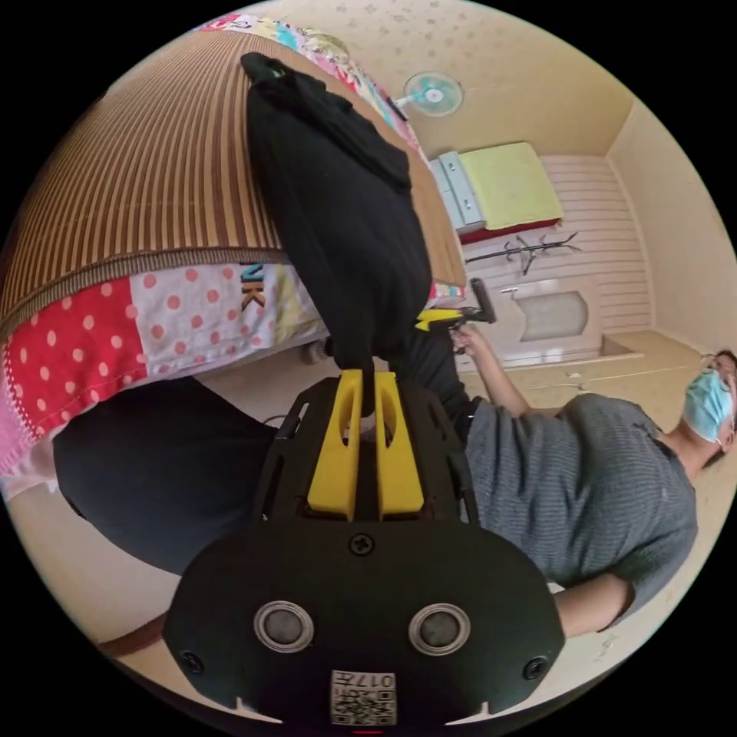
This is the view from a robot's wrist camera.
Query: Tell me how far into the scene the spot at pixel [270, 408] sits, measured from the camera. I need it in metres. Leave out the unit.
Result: 0.910
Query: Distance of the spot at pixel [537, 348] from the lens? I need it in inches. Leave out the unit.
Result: 97.9
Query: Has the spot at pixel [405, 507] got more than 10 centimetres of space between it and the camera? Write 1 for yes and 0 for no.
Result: 0
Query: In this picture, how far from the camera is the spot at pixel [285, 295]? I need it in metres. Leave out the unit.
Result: 0.229
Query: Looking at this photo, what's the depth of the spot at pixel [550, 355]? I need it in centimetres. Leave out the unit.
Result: 243.2
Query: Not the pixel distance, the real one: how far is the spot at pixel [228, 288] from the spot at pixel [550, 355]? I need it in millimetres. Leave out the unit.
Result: 3474
